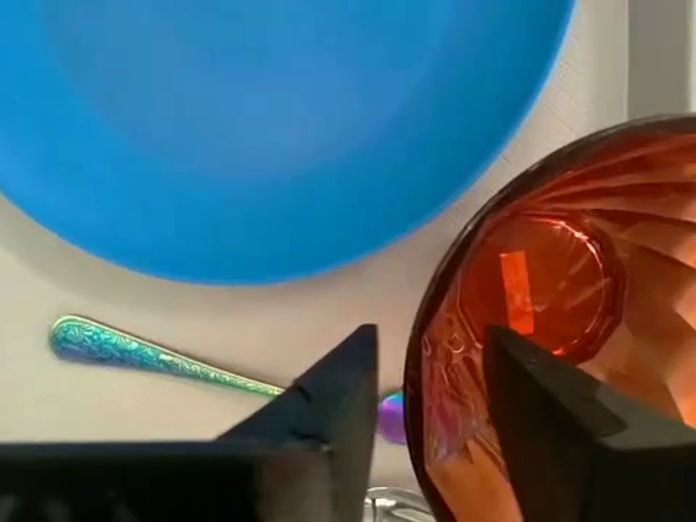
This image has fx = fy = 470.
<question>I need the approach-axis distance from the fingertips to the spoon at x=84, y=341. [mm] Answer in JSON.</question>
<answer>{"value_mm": 76}</answer>
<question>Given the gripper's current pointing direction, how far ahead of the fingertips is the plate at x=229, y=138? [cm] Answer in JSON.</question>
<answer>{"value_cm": 9.1}</answer>
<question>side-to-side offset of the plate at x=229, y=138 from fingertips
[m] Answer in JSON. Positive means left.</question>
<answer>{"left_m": 0.074}</answer>
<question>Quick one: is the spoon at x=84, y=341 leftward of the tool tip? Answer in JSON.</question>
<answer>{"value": true}</answer>
